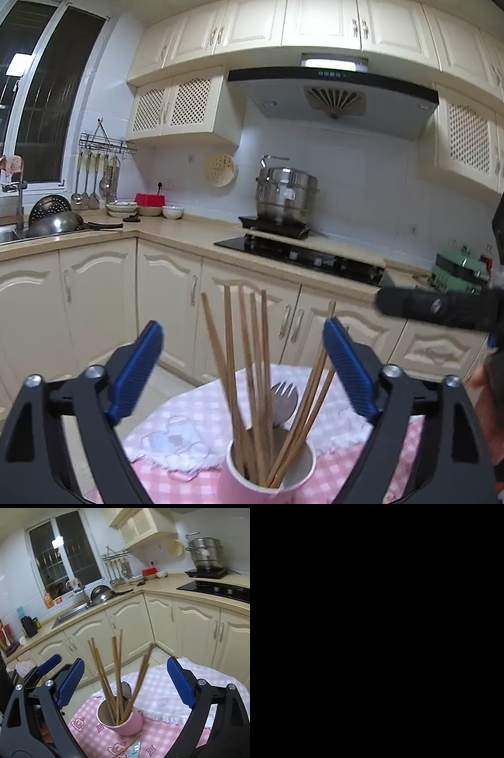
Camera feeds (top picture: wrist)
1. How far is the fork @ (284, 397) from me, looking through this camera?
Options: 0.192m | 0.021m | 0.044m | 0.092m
0.192m
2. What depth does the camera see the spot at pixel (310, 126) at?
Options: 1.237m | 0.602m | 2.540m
1.237m
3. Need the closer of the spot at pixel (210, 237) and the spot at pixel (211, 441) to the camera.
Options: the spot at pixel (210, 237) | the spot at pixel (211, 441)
the spot at pixel (211, 441)
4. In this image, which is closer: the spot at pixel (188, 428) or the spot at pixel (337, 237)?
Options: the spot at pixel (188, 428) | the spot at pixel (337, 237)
the spot at pixel (188, 428)
